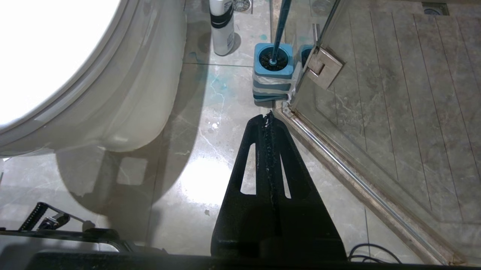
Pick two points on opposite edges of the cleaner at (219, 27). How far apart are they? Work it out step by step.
Physical size ≈ 7.1 cm
Edges: (211, 27), (234, 27)
Size in the image = 234 − 211 = 23 px
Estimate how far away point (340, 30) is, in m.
0.40
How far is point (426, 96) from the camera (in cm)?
36.6
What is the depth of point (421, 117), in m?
0.40
